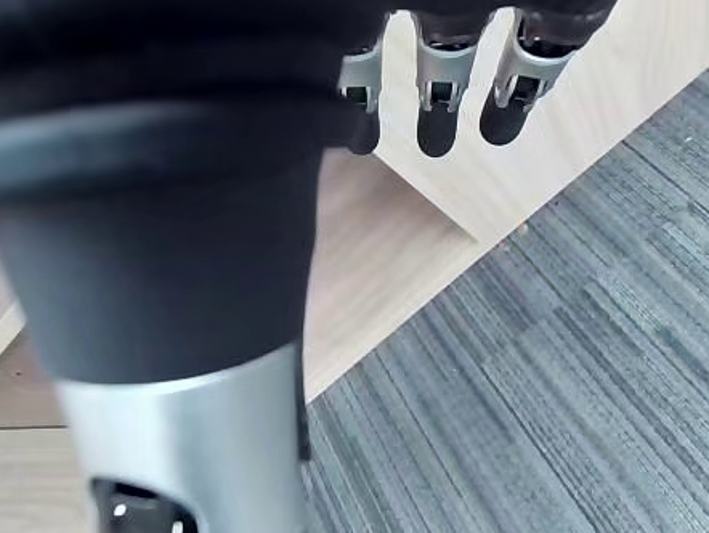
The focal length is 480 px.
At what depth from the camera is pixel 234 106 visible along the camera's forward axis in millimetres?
47

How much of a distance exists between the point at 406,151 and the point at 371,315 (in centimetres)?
29.8

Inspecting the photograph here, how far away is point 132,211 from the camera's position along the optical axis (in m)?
0.05

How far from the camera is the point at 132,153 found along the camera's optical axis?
0.04m

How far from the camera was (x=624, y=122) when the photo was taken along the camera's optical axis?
565 millimetres

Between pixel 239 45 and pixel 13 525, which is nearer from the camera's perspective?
pixel 239 45

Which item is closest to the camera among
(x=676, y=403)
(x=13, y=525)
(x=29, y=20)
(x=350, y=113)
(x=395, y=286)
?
(x=29, y=20)

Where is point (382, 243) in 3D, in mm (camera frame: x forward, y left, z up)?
(670, -39, 32)

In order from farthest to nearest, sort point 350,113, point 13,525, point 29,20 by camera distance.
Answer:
1. point 13,525
2. point 350,113
3. point 29,20

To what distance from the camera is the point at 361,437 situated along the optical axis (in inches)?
27.01

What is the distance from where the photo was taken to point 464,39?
0.14 meters

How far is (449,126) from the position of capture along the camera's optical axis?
184 mm

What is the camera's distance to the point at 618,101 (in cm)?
52.7

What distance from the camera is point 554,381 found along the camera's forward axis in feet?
1.87

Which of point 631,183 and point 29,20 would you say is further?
point 631,183

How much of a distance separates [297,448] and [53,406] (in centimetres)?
50.0

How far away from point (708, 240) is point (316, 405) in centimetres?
55.1

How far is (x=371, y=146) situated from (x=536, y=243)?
1.625 feet

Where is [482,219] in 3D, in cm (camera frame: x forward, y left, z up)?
(56.9, -15.1, 5.6)

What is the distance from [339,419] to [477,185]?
0.40 meters

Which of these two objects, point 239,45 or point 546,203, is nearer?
point 239,45

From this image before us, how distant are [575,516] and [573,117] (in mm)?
433

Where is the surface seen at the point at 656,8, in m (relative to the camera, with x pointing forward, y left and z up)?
(0.432, -0.278, 0.237)
